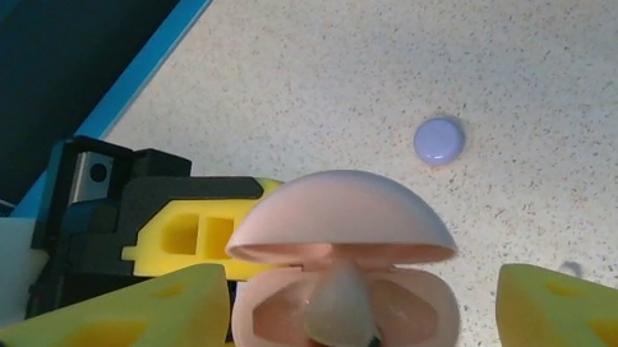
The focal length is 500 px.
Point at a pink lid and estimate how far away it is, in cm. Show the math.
Location: (361, 216)
Opposite edges: (247, 216), (440, 219)
Span in pixels = √((440 - 247)² + (219 - 216)²) = 193 px
Real span ≈ 3.8 cm
Distance = focal length × real span / span in pixels = 500 × 3.8 / 193 = 9.8 cm
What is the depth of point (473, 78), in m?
0.539
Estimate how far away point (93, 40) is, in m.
0.711
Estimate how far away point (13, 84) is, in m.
0.645
